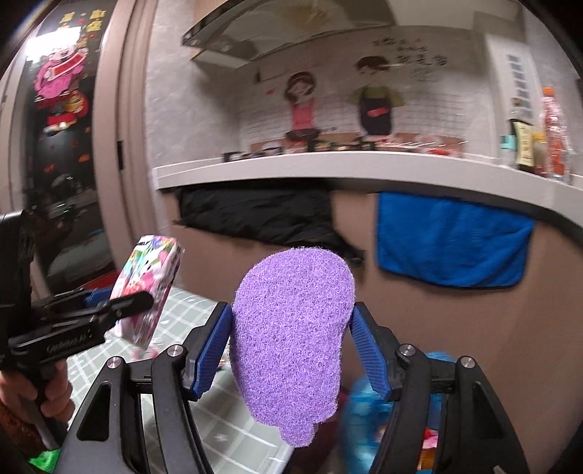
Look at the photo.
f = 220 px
The depth offset of the point at (257, 233) relative to the point at (377, 249) is 0.172m.
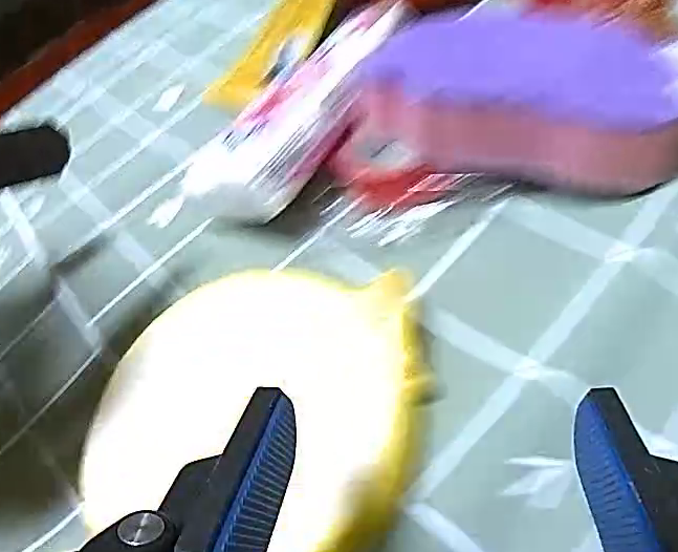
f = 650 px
The depth offset of the point at (467, 194) relative to the point at (235, 479) is 0.123m.
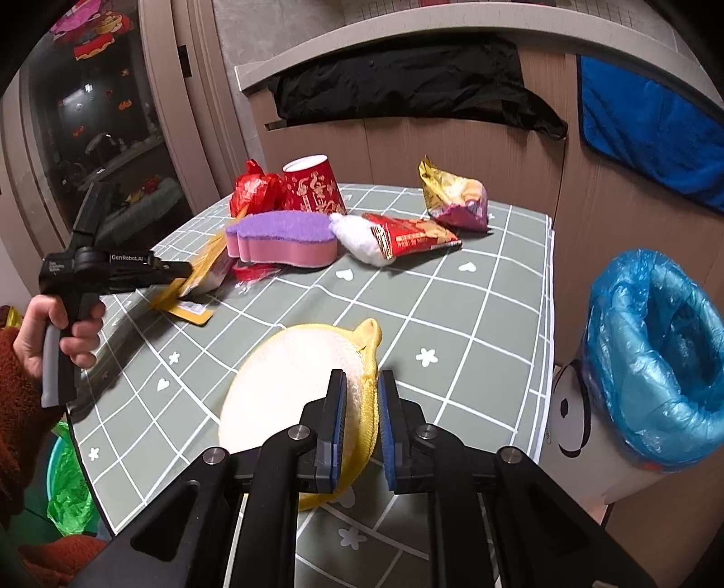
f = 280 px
The depth offset of the point at (488, 356) relative to the point at (487, 412) is 0.023m.
